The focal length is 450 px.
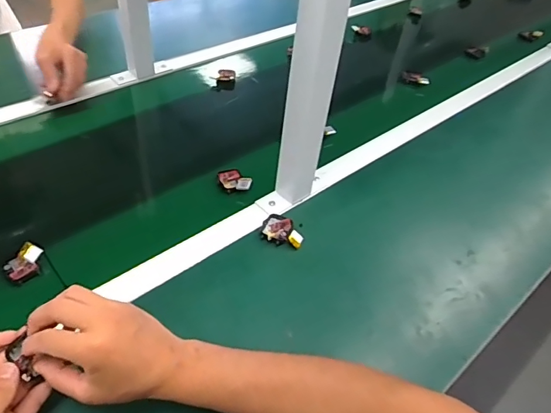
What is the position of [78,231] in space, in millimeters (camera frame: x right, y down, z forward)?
(-530, 68, 1187)

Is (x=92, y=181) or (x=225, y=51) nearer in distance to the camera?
(x=225, y=51)

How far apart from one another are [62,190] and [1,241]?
18.9 cm

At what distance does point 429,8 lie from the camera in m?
1.31

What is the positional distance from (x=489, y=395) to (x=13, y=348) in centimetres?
145.5

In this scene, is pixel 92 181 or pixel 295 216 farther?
pixel 92 181

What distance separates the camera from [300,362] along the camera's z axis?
407 mm

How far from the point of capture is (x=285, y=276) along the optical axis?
54.6cm

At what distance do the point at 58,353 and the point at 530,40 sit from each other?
46.42 inches

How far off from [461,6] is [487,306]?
1.00 metres

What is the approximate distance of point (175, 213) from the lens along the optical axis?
106.2 cm

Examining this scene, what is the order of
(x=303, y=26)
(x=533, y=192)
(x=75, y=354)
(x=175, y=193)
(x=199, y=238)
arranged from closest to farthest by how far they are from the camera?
1. (x=75, y=354)
2. (x=303, y=26)
3. (x=199, y=238)
4. (x=533, y=192)
5. (x=175, y=193)

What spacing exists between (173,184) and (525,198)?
27.79 inches

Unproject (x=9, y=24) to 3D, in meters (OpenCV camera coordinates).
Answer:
(-0.628, -0.428, 1.038)

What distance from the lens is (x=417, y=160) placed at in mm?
783

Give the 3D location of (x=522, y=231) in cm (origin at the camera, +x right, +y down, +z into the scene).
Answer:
(34.8, 3.5, 64.0)

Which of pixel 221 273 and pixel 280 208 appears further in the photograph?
pixel 280 208

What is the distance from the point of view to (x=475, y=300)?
1.828 feet

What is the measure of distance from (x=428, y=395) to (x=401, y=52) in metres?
1.20

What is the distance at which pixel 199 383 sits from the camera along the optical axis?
0.39 metres

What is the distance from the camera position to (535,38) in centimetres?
107.5

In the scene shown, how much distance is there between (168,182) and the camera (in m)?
1.03

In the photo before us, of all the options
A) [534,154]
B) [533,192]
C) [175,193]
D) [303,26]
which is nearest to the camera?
[303,26]
